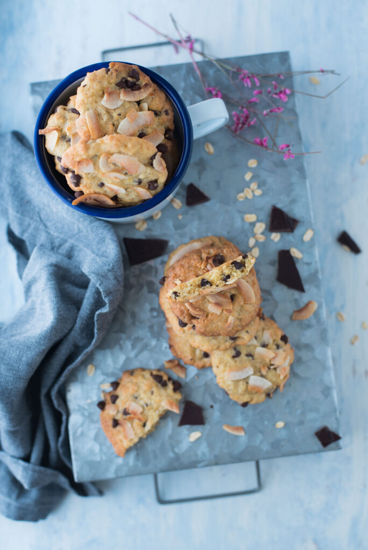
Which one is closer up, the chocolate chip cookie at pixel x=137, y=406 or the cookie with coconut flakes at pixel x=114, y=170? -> cookie with coconut flakes
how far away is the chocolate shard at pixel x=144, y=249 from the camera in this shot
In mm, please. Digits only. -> 445
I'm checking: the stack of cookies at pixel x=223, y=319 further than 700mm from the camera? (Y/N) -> N
